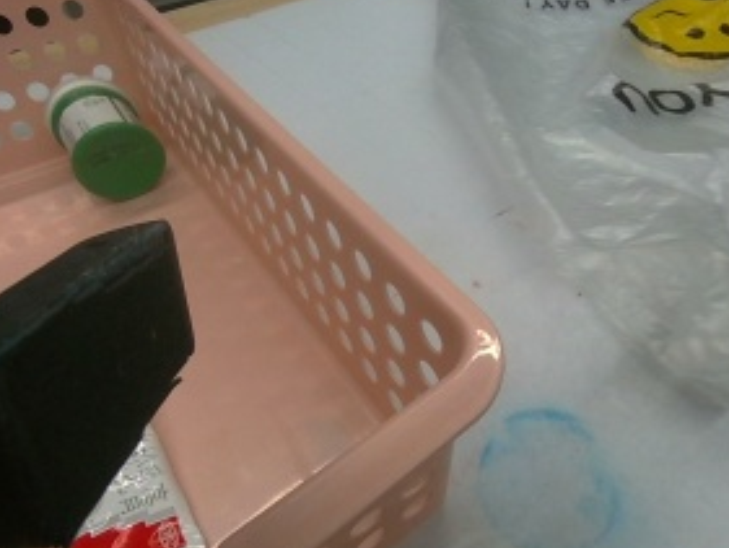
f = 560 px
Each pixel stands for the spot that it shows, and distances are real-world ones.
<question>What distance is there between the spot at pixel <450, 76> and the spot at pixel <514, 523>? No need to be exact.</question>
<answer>About 27 cm.</answer>
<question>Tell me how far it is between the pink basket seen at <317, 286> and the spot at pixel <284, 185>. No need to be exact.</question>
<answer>About 4 cm.</answer>
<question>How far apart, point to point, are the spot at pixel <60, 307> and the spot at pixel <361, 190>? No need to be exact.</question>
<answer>About 22 cm.</answer>
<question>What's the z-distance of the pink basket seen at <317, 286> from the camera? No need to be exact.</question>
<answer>About 19 cm.</answer>
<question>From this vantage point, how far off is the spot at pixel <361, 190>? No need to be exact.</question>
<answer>About 28 cm.</answer>
